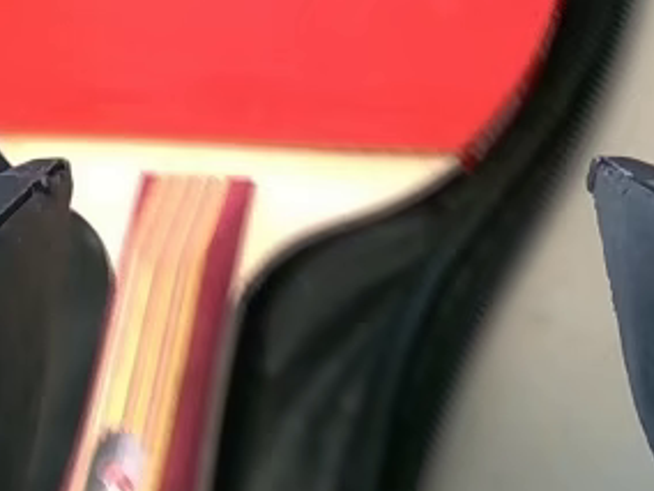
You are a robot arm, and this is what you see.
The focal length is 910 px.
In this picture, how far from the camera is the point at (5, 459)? 0.095 m
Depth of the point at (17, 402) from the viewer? 0.100 m
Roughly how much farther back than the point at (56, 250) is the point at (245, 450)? 0.057 m
